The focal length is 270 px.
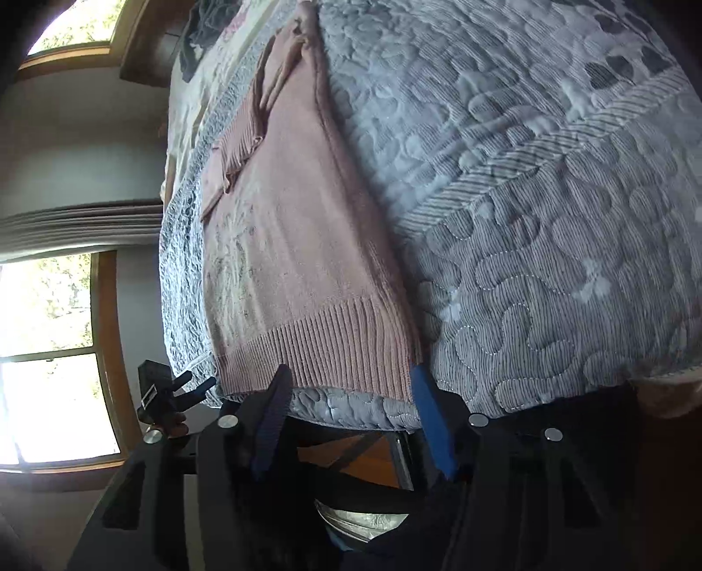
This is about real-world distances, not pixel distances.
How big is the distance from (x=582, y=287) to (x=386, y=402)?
16.0 centimetres

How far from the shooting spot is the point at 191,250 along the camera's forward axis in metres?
0.644

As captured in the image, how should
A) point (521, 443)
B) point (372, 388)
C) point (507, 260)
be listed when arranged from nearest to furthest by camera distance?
point (521, 443)
point (507, 260)
point (372, 388)

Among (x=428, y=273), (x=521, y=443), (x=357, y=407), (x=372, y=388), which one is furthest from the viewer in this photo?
(x=357, y=407)

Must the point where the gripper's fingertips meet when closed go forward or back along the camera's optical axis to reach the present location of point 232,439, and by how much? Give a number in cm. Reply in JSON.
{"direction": "back", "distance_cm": 6.0}

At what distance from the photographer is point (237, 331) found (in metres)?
0.401

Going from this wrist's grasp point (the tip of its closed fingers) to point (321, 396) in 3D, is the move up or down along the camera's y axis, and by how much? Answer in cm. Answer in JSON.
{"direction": "down", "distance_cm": 6.9}

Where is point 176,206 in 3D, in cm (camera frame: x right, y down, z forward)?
(-63.7, -33.9, 79.4)

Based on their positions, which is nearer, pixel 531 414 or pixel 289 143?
pixel 531 414

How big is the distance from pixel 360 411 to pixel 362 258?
13.6cm

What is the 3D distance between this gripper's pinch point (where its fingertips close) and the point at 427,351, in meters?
0.057

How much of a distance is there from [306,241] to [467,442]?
215 millimetres

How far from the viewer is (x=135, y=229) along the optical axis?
1.248m

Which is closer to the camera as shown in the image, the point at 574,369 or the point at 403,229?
the point at 574,369

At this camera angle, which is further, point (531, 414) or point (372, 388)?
point (372, 388)

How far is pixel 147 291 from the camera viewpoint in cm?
134.9

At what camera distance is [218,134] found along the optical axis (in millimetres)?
559

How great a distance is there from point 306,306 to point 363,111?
0.184 metres

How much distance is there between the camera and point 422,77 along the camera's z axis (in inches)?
5.20

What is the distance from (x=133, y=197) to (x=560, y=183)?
2173mm

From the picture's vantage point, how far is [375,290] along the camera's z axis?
17.9 centimetres

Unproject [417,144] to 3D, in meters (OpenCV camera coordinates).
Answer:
(0.042, -0.097, 0.146)

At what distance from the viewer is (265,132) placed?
0.313 m

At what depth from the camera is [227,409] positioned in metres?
0.472

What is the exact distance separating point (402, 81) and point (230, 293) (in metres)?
0.386

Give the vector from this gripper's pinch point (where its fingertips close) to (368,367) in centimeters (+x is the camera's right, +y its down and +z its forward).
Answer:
(1.2, 1.5, 6.8)

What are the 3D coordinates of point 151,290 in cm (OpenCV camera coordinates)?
(-126.4, -5.6, 136.5)
